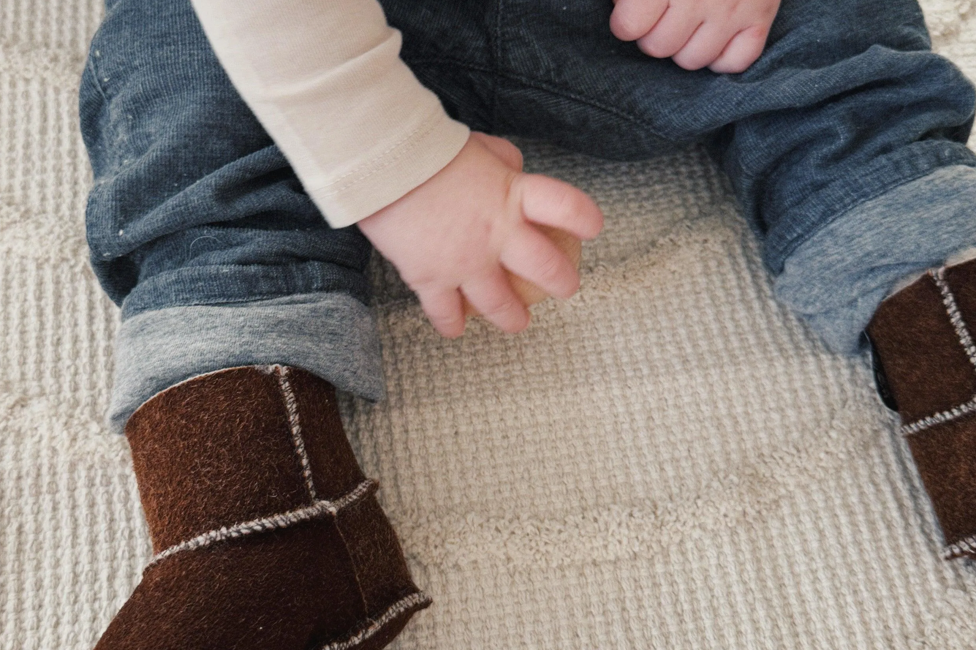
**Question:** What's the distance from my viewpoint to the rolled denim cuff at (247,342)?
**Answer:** 48.1 centimetres

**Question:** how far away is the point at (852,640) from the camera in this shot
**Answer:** 50.3 centimetres

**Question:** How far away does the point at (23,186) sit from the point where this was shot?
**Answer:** 56.8 centimetres

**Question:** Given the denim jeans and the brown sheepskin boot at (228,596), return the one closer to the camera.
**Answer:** the brown sheepskin boot

